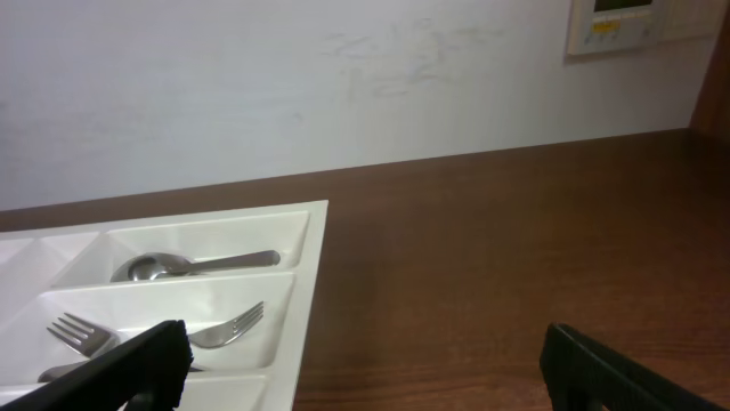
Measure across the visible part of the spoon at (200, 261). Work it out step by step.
Real size ≈ 18.3 cm
Edges: (118, 268), (278, 255)
Size in pixels = √((278 - 118)² + (268 - 255)²) = 161 px
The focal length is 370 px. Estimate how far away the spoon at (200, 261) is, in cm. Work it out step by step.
Distance from the camera = focal length · real size / size in pixels = 370 · 18.3 / 161 = 42.1 cm
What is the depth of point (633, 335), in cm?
28.2
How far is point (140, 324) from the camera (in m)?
0.34
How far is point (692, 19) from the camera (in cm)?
53.1
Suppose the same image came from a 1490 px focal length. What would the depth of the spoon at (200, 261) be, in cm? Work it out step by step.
Distance from the camera = focal length · real size / size in pixels = 1490 · 18.3 / 161 = 169.4 cm
